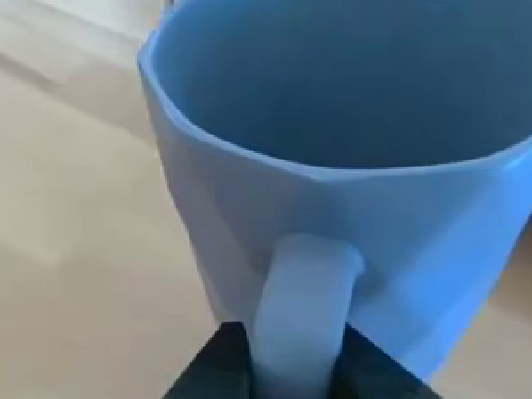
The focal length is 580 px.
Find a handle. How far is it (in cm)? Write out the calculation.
Position in the image: (292, 348)
Opposite edges: (247, 336), (335, 357)
Apparent span = √((335 - 247)² + (357 - 336)²) = 90 px
Actual span ≈ 1.4 cm
Distance = focal length · actual span / apparent span = 580 · 1.4 / 90 = 9.0 cm
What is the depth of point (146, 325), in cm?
23.8
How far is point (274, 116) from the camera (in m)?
0.16
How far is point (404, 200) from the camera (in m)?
0.10
